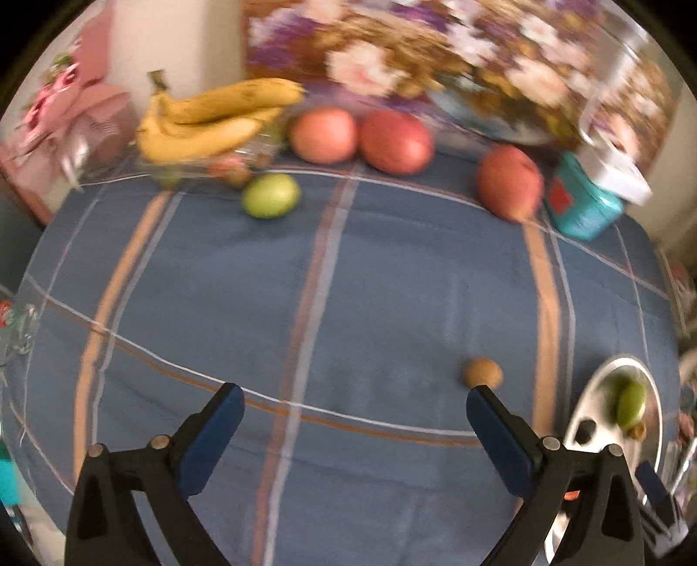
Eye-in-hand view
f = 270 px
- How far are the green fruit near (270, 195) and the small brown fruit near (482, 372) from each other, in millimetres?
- around 219 mm
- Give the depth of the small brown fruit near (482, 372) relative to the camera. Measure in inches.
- around 6.5 in
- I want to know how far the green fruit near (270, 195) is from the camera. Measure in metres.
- around 0.210 m
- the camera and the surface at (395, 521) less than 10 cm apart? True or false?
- false
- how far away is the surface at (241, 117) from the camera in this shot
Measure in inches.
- around 8.1 in
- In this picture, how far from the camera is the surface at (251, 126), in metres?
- around 0.206 m
